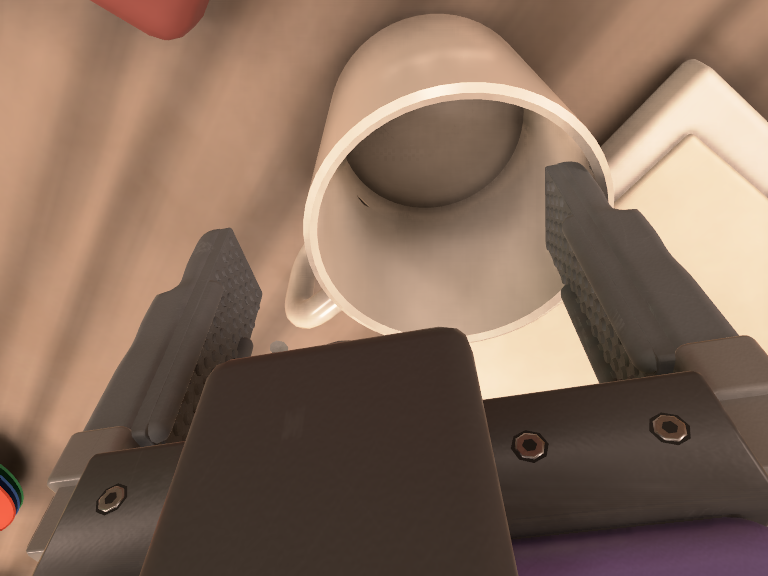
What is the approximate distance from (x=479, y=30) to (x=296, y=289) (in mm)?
116

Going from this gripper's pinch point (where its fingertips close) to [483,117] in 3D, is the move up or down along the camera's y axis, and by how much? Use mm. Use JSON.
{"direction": "up", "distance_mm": 55}

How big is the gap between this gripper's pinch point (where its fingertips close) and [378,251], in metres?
0.042

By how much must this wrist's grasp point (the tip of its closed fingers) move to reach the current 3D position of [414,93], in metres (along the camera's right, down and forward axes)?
(0.005, -0.030, -0.037)

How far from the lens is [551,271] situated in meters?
0.169

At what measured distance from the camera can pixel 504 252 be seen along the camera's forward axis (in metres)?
0.195

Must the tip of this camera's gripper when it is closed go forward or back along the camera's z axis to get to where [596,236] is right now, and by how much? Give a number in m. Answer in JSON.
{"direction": "back", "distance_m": 0.044}

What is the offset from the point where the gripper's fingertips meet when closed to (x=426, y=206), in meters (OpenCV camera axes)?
(0.018, -0.022, 0.079)

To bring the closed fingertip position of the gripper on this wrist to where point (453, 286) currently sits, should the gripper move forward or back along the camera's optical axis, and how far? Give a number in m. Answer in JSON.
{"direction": "forward", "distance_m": 0.036}

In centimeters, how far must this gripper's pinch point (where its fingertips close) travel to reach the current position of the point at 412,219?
7.3

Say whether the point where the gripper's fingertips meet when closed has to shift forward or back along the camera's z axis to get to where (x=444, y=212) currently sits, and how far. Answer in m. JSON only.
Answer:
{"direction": "forward", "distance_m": 0.075}

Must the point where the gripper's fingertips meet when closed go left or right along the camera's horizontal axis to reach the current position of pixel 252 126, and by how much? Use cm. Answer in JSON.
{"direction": "left", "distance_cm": 5.9}

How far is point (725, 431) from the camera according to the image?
6.2 centimetres

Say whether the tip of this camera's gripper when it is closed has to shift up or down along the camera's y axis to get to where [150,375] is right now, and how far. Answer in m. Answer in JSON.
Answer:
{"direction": "down", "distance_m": 0.035}

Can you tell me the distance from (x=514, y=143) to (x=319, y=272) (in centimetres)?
11.6

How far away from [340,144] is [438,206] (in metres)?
0.115

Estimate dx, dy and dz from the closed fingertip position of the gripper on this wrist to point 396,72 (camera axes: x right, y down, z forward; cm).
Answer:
(0.1, -4.3, -1.9)

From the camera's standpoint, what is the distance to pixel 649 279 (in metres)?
0.098

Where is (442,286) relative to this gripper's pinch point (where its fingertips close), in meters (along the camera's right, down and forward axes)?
(0.021, 0.016, 0.037)

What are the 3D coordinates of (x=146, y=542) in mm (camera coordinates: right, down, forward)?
(-32, 34, 67)
